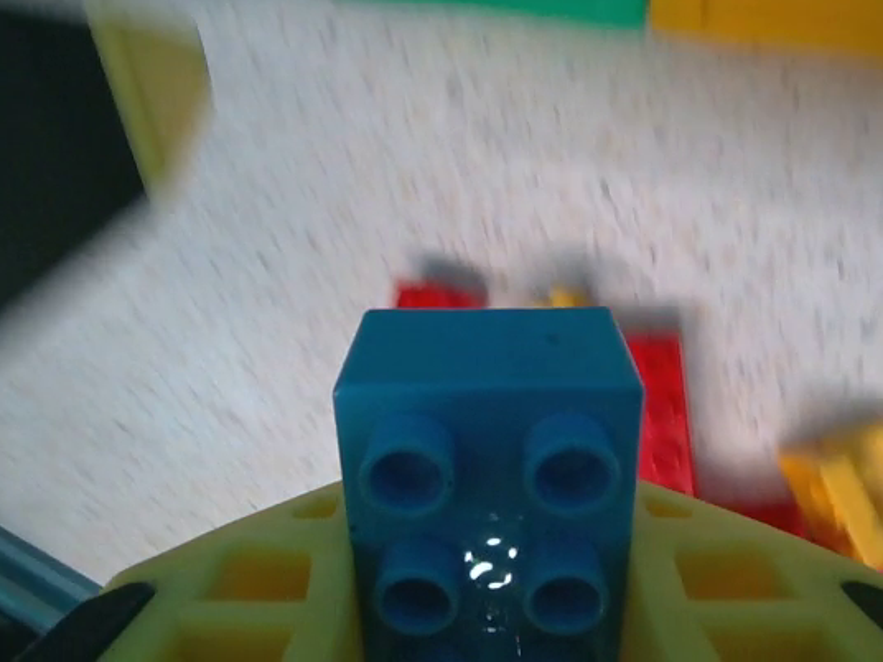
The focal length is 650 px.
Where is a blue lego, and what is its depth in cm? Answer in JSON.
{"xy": [486, 422], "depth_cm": 6.9}
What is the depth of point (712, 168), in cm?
22.1
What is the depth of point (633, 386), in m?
0.068
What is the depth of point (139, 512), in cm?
32.2
